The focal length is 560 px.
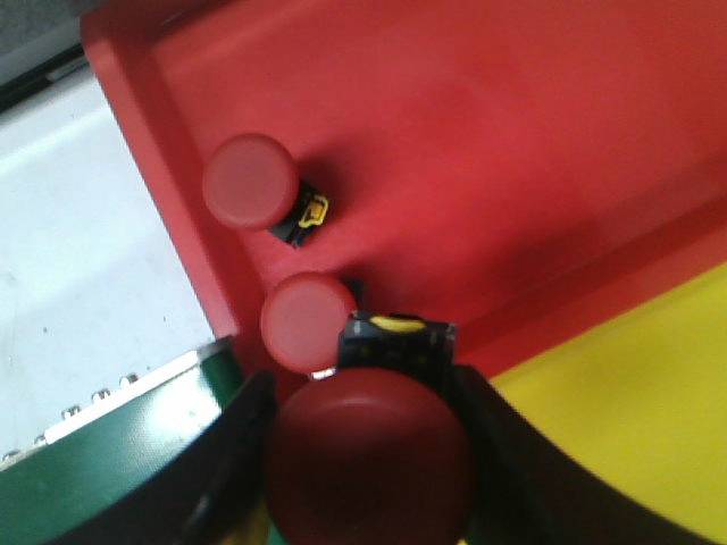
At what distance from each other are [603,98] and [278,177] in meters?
0.175

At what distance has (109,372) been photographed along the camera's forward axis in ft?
0.989

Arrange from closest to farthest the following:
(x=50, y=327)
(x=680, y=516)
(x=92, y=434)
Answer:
(x=92, y=434) < (x=680, y=516) < (x=50, y=327)

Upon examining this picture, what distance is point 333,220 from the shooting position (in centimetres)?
29.5

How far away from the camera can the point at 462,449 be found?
9.1 centimetres

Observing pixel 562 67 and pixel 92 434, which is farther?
pixel 562 67

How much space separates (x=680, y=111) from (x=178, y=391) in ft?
0.889

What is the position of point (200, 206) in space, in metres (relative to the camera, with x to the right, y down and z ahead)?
(-0.080, -0.027, 0.283)

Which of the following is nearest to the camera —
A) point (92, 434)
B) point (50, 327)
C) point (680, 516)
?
point (92, 434)

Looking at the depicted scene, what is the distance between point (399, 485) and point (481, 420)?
0.016 metres

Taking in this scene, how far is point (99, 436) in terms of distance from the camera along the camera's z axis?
0.226 meters

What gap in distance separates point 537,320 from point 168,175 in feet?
0.617

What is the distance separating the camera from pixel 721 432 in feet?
0.886

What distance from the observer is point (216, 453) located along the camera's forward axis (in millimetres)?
82

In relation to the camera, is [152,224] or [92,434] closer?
[92,434]

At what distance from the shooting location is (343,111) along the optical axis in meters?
0.298

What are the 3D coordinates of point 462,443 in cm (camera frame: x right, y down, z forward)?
(1.7, 3.0, 9.2)

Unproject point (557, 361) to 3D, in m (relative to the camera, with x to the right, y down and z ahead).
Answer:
(0.098, 0.051, 0.279)

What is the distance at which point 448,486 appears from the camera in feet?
0.288

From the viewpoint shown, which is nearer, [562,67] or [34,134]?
[562,67]

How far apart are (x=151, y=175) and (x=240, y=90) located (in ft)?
0.228

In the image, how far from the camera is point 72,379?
11.91 inches

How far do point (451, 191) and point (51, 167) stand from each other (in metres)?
0.220
